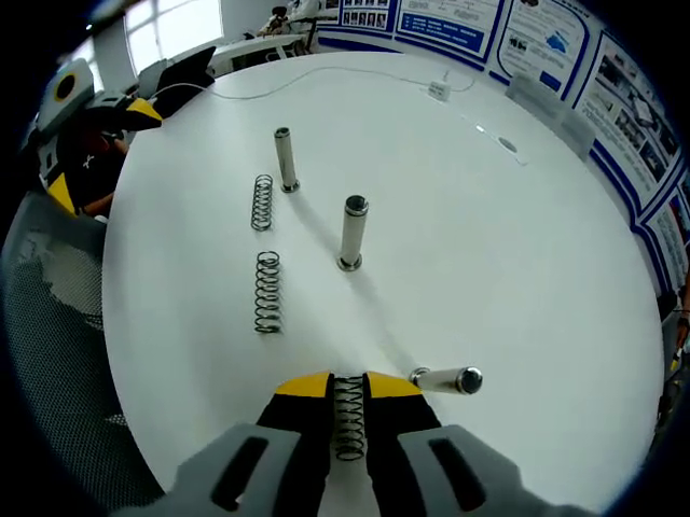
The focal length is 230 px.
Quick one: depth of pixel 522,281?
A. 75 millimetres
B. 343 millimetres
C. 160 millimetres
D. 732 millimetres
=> C. 160 millimetres
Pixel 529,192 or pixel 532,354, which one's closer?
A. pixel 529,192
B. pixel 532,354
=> B. pixel 532,354
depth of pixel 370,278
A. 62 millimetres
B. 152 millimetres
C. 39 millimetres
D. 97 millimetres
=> B. 152 millimetres
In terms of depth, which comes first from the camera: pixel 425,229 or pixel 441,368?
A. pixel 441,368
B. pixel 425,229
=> A. pixel 441,368
